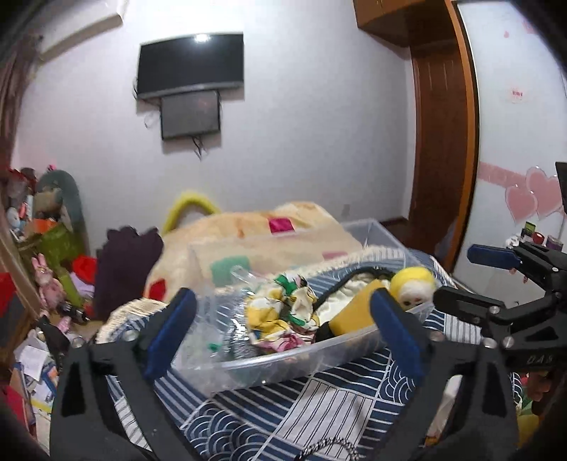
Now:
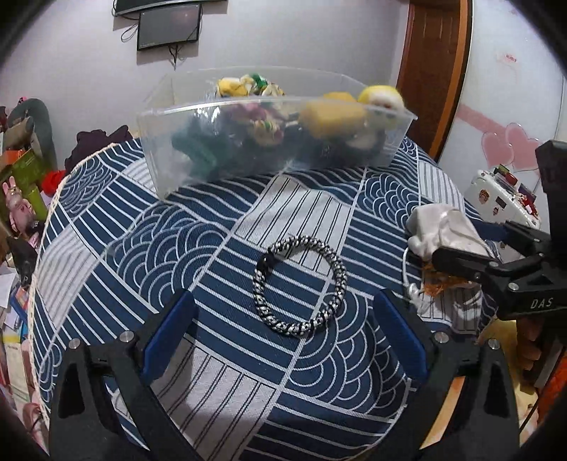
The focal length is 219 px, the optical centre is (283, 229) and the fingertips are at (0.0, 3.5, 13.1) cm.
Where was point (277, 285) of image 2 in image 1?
out of view
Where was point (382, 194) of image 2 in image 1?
[405, 374]
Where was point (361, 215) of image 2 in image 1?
[381, 405]
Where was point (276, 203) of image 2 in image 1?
[308, 407]
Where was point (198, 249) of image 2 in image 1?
[248, 445]
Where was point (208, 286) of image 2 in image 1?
out of view
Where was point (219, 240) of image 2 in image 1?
[264, 439]
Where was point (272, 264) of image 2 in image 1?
[305, 456]
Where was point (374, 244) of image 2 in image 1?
[389, 430]
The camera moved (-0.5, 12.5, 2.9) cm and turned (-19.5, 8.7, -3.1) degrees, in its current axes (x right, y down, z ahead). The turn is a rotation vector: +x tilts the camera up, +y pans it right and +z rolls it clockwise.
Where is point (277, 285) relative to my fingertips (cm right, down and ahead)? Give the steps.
In image 1: out of view, so can't triangulate
Depth by eye ≈ 12.9 cm
Right of the camera = (x − centre x) × depth / focal length = (277 − 283) × 12.9 / 219 = -0.4 cm
Down from the camera = (y − centre y) × depth / focal length = (285 − 229) × 12.9 / 219 = 3.3 cm
From the fingertips = (right, down, depth) − fingertips = (-0.4, 3.3, 12.9) − (0.0, 3.5, 13.1) = (-0.4, -0.2, -0.2) cm
Is that point where the fingertips would close? yes
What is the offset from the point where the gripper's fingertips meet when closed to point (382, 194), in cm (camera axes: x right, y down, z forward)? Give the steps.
In image 1: (405, 374)
Lens distortion: too large to triangulate
Depth by eye ≈ 19.7 cm
Right of the camera ≈ 9.7 cm
Down from the camera ≈ -3.4 cm
From the fingertips = (right, down, depth) − fingertips = (9.7, -3.4, 19.7) − (0.0, 3.5, 13.1) = (9.7, -6.9, 6.6) cm
Is that point where the fingertips would close? no
